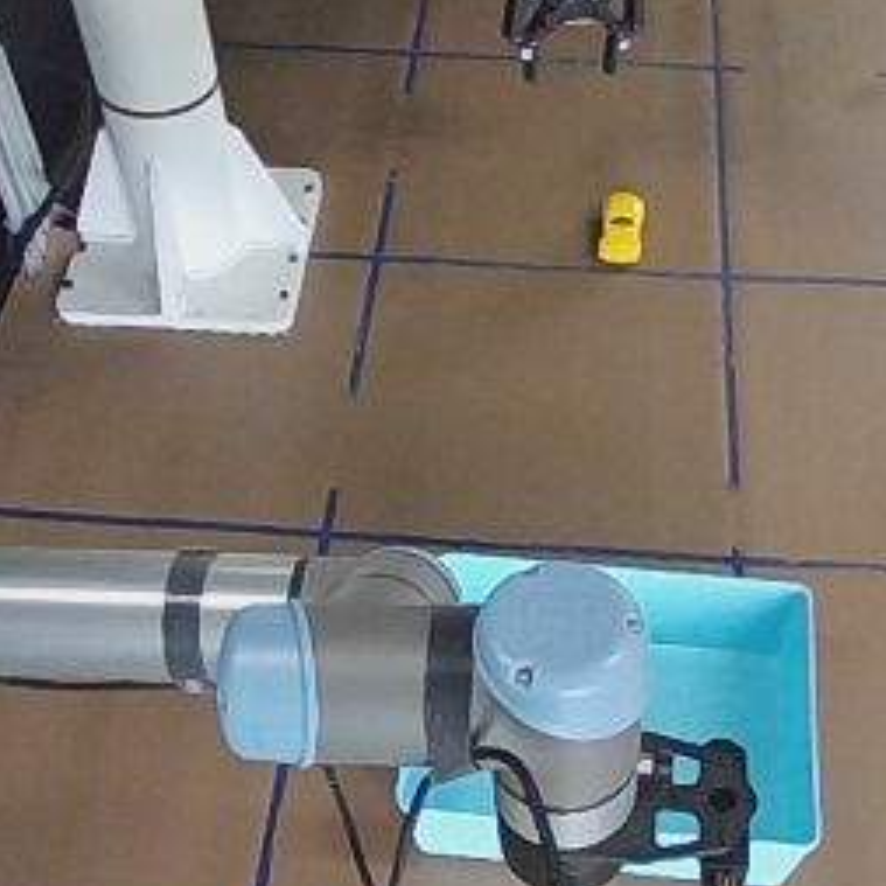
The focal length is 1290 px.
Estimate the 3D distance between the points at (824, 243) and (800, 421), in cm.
28.1
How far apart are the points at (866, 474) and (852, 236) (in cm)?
36.2
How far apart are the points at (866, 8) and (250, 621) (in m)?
1.570
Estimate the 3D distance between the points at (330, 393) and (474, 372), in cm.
15.5
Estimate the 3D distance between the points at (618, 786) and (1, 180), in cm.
111.3
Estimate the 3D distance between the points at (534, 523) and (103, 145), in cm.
62.2
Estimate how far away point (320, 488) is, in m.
1.287
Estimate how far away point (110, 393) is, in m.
1.360
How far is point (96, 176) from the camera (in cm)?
141.3
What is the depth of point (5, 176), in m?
1.391
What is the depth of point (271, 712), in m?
0.576
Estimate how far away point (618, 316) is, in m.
1.429
